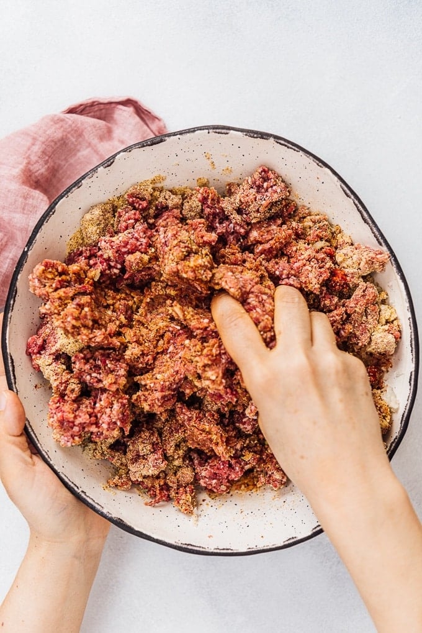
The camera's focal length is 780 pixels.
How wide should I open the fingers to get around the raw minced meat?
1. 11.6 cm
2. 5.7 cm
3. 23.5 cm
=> 3. 23.5 cm
